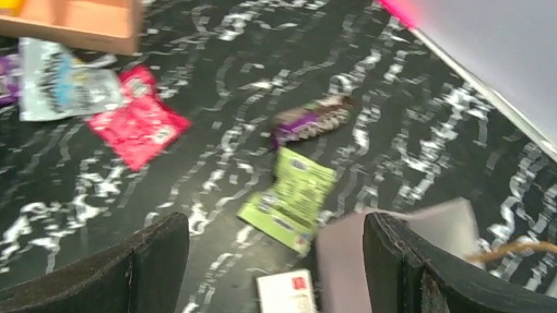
How far ahead, along the approach direction, is the green packet @ (x=291, y=195) from the gripper fingers?
209 millimetres

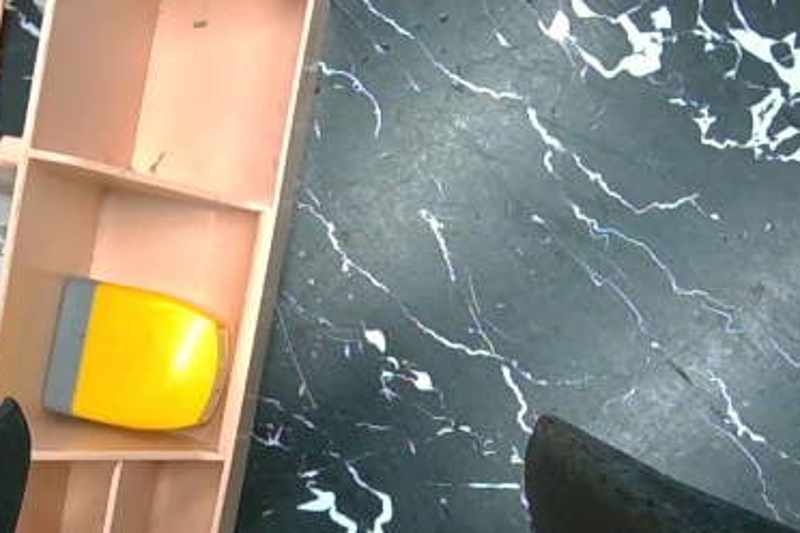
How far ahead, along the approach direction, is the peach organiser @ (x=192, y=41) from the gripper fingers?
190 millimetres

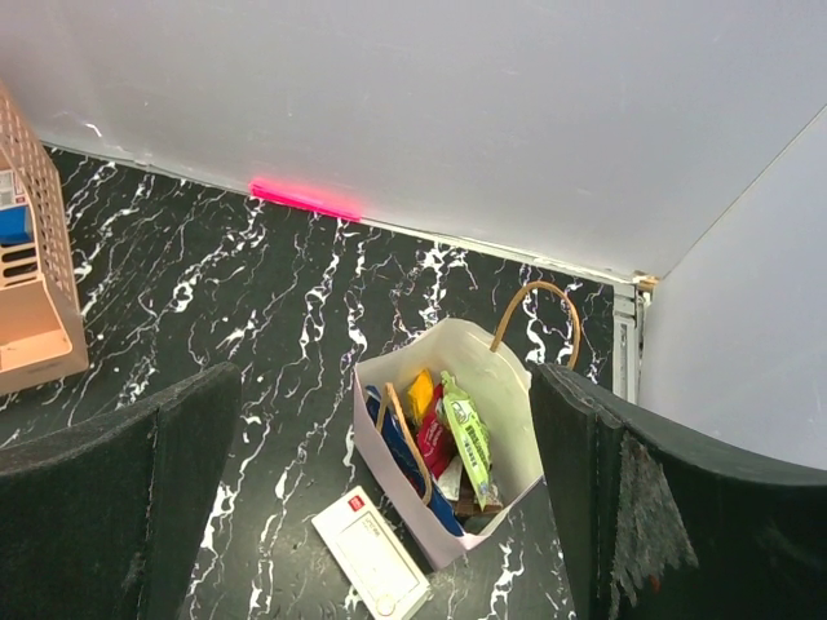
How far ahead, along the approach direction, is the white box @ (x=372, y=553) from the gripper fingers?
43 millimetres

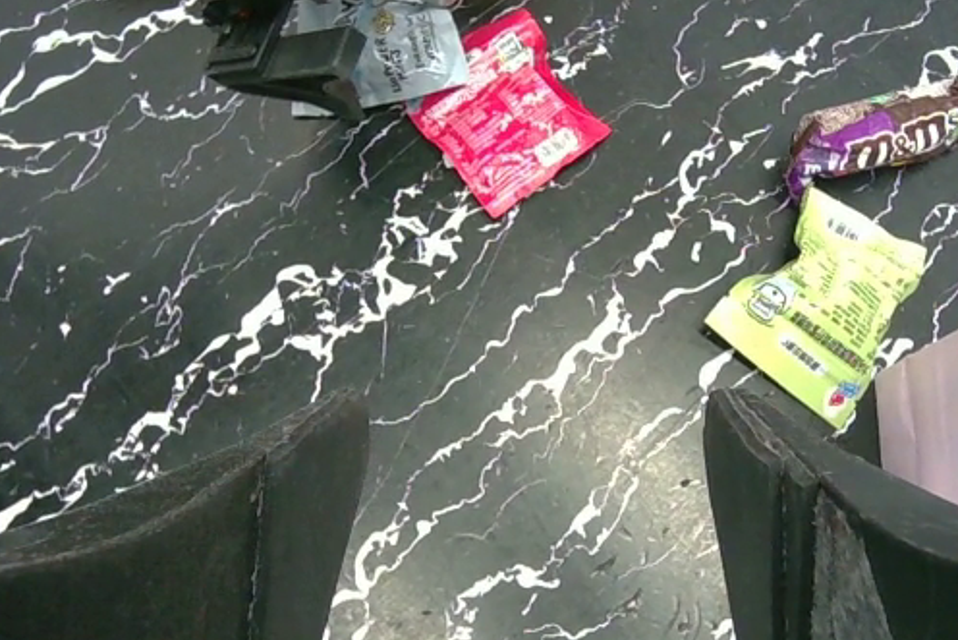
How far ahead, along the approach direction, is the green packet @ (x=829, y=300) from the gripper fingers?
164 millimetres

